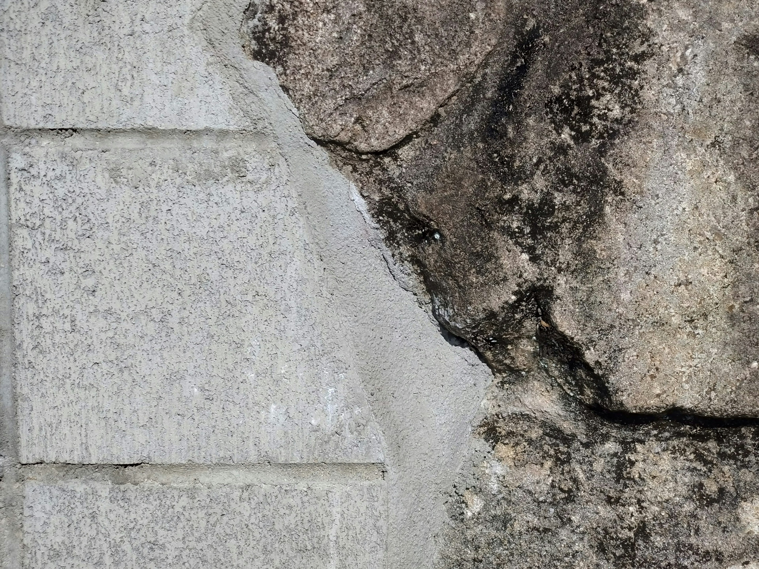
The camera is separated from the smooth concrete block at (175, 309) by 0.51 m.
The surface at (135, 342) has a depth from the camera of 0.52 m.
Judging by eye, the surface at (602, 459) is 0.53 m from the camera.
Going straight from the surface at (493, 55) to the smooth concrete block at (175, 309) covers 0.24 m.
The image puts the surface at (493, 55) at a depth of 0.50 m.
